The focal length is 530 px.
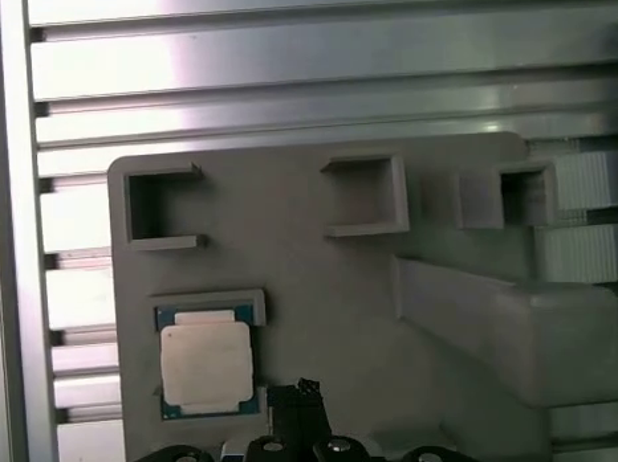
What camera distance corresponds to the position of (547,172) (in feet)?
0.80

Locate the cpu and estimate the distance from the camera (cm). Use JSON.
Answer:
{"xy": [203, 364], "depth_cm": 25.1}

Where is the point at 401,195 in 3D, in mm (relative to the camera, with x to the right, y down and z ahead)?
(40, -16, 236)

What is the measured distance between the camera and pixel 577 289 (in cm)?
14.3

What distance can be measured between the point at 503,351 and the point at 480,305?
23mm

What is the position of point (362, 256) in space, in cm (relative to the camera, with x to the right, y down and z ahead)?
(2.7, 1.3, 27.4)

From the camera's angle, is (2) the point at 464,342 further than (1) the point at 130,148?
No

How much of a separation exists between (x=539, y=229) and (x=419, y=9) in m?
0.13

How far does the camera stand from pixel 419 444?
0.874ft

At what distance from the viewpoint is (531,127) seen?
0.29 meters

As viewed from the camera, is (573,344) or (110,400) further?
(110,400)

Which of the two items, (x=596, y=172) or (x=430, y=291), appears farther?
(x=596, y=172)

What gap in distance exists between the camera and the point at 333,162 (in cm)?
23.8

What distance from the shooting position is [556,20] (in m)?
0.29

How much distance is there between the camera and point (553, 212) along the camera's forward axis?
0.24 m

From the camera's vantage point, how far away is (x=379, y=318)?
0.28m

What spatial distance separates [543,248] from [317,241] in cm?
12.2

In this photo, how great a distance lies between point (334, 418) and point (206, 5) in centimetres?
22.5
